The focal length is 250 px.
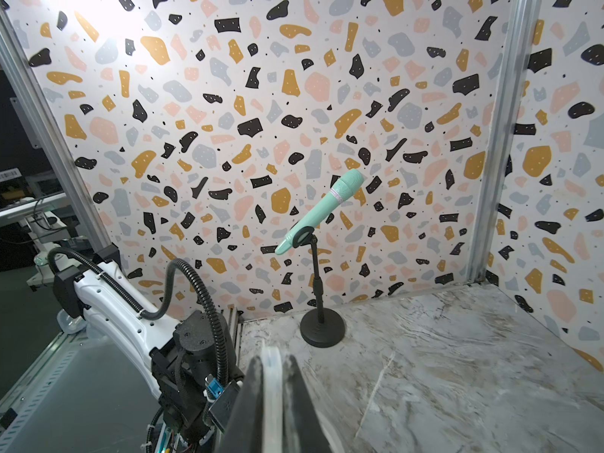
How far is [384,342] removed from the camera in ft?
2.060

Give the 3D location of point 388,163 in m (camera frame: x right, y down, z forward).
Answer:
(0.215, -0.149, 0.672)

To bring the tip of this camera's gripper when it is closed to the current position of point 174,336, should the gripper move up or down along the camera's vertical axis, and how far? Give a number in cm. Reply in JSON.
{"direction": "down", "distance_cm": 7.2}

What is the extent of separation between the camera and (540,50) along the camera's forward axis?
56.3 centimetres

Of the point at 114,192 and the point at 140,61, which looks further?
the point at 114,192

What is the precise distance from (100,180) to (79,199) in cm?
6.3

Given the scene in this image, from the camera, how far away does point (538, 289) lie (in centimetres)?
65.8

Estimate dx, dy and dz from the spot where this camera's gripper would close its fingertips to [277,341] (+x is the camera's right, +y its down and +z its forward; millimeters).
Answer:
(-56, 226, 559)

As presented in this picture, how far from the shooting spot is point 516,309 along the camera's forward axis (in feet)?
2.250

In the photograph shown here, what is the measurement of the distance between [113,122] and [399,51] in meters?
0.656

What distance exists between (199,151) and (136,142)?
14.4 cm

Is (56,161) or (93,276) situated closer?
(93,276)

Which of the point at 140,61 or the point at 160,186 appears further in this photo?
the point at 160,186

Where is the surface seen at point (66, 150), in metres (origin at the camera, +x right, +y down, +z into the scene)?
(-0.544, -0.164, 0.525)

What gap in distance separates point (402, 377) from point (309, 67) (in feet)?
2.137

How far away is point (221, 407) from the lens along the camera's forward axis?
20.7 cm

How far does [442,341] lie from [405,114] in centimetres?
49.8

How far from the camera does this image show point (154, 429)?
483mm

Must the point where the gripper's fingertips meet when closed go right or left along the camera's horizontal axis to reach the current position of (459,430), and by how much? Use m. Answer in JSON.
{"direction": "right", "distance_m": 0.275}

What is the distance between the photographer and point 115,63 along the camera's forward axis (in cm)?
49.5

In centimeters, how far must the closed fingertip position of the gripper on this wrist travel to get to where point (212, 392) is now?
18.9

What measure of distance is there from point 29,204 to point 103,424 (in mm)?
565

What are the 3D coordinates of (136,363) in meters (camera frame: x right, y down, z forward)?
(-0.256, 0.197, 0.364)

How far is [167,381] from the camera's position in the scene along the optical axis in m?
0.308

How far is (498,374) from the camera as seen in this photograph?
547 mm
